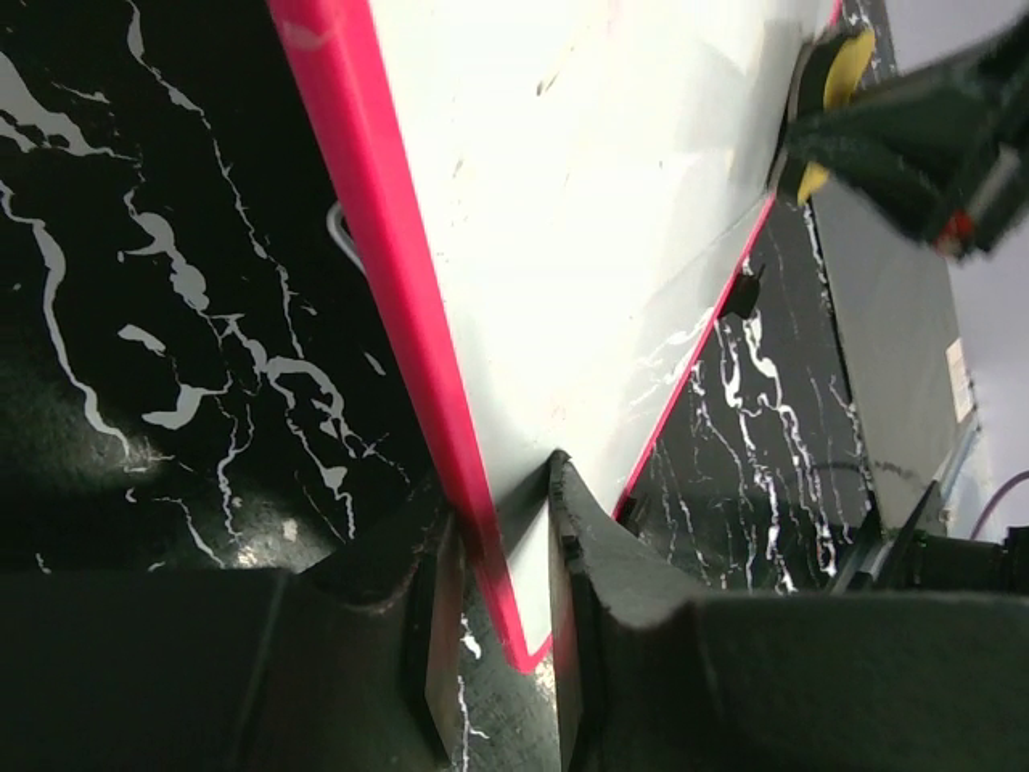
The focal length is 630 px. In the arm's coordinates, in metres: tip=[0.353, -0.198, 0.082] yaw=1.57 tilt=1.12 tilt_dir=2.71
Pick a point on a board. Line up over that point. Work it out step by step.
Board: pixel (549, 164)
Where the gripper would land: (360, 465)
Offset right in the picture ≈ -0.034 m, ignoring height (the point only appears right of the landing spot because of the viewpoint)
Offset up in the picture ≈ 0.049 m
Picture right, in the arm's axes = (cos(yaw), sin(yaw)) = (cos(1.57), sin(1.57)) = (0.001, 1.000)
Picture up, in the arm's axes = (-sin(yaw), cos(yaw)) = (-1.000, 0.001)
Move = offset right × picture right + offset up × picture up = -0.034 × (0.001, 1.000) + 0.049 × (-1.000, 0.001) = (-0.049, -0.034) m
Target = tip + move = (0.353, -0.198) + (-0.049, -0.034) = (0.304, -0.232) m
Distance to move = √((-0.049)² + (-0.034)²) = 0.060 m
Lined up already (within 0.02 m)? 0.060 ≥ 0.02, so no
